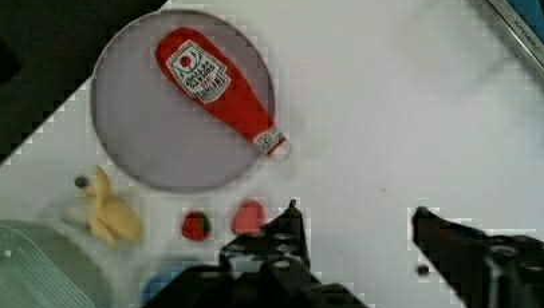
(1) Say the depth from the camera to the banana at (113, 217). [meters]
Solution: 0.531
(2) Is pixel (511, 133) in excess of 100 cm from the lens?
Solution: No.
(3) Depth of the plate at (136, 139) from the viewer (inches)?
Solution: 21.6
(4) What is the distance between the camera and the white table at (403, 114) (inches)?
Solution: 22.2
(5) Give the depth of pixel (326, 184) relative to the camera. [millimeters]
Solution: 560
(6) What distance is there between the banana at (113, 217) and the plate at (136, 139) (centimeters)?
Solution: 10.3
